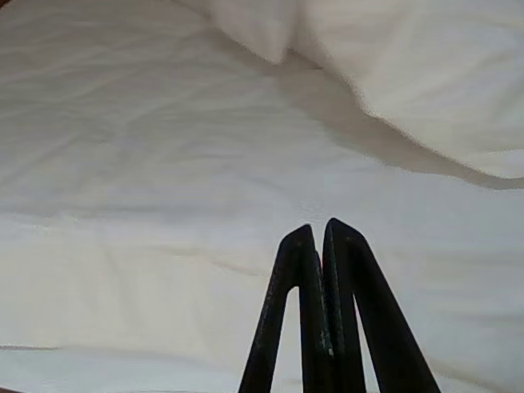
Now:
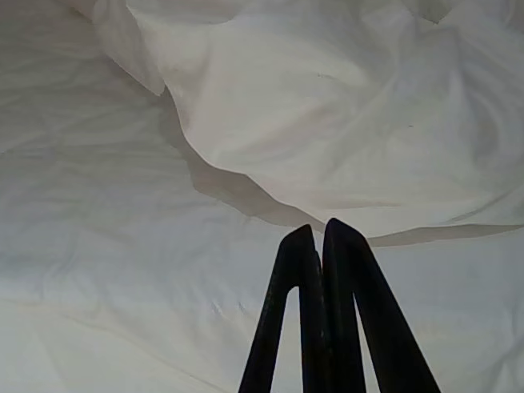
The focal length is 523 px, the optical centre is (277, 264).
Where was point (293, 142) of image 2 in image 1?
[466, 88]
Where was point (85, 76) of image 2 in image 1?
[190, 51]
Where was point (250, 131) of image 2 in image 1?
[426, 79]
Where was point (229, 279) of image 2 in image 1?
[381, 222]
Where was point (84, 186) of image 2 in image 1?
[229, 144]
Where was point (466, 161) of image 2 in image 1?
out of view
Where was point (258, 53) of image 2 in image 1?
[452, 4]
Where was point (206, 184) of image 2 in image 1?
[343, 140]
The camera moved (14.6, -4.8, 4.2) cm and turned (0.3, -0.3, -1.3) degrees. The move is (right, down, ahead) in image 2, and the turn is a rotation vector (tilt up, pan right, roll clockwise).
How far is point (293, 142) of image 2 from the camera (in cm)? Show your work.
In image 1: (466, 88)
Lens distortion: small
Corrected for the turn = (466, 88) rotated by (-0.3, 0.3, 1.3) degrees = (473, 95)
Shift in x = 473 − 293 = 180 px
Pixels from centre = 473 − 277 = 196 px
Depth = (focal length × move right − pixels from centre × move ahead) ÷ shift = (523 × 14.6 − 196 × 4.2) ÷ 180 = (7635.8 − 823.2) ÷ 180 = 6812.6 ÷ 180 = 37.8 cm
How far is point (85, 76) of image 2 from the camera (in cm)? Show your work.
In image 1: (190, 51)
Lens distortion: small
Corrected for the turn = (190, 51) rotated by (-0.3, 0.3, 1.3) degrees = (198, 52)
Shift in x = 198 − 85 = 113 px
Pixels from centre = 198 − 277 = -79 px
Depth = (focal length × move right − pixels from centre × move ahead) ÷ shift = (523 × 14.6 − (-79) × 4.2) ÷ 113 = (7635.8 − (-331.8)) ÷ 113 = 7967.6 ÷ 113 = 70.5 cm
